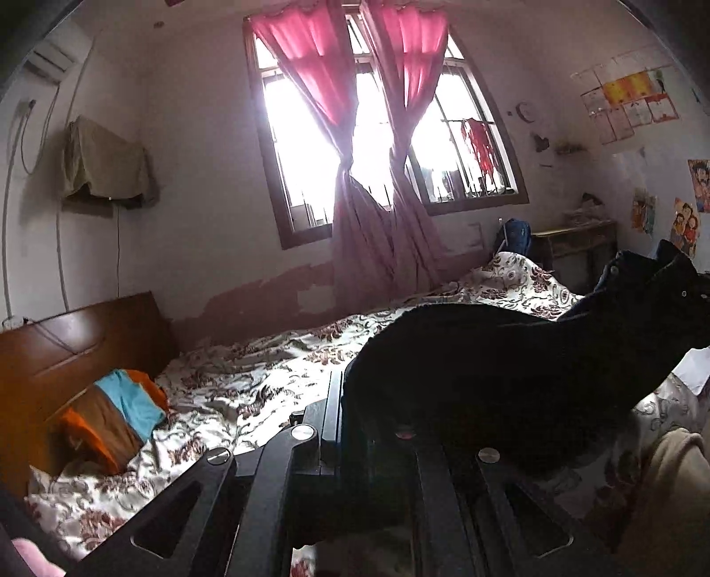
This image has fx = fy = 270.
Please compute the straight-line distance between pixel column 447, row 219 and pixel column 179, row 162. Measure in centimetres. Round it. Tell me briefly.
approx 168 centimeters
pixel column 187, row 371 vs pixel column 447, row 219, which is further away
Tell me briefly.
Pixel column 447, row 219, I'd say.
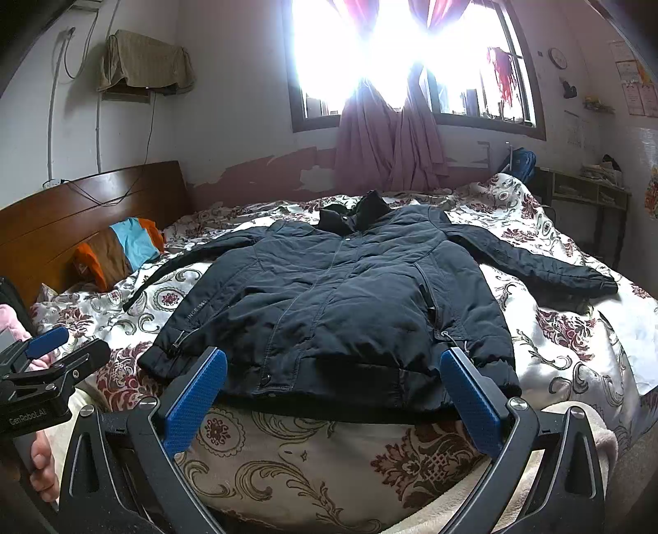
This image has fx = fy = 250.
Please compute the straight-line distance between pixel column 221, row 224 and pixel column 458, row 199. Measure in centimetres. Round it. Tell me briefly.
approx 123 centimeters
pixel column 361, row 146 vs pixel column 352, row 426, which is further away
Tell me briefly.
Pixel column 361, row 146, I'd say.
